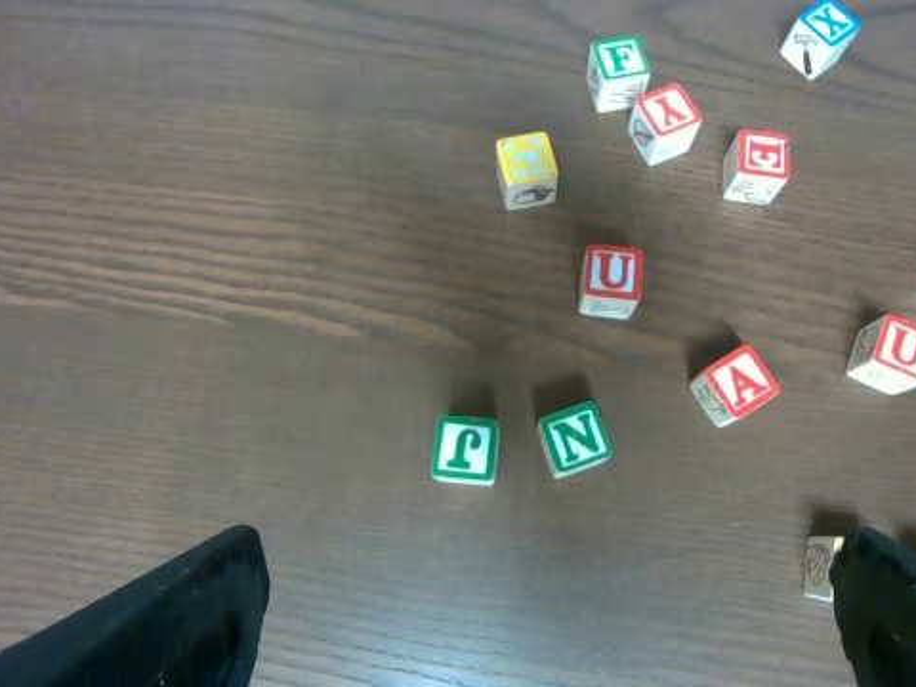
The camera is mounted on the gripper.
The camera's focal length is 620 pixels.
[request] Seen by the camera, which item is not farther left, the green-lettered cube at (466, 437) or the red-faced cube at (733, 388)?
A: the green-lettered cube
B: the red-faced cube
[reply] B: the red-faced cube
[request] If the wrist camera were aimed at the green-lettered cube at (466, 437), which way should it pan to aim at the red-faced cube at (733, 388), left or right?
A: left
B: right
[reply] B: right
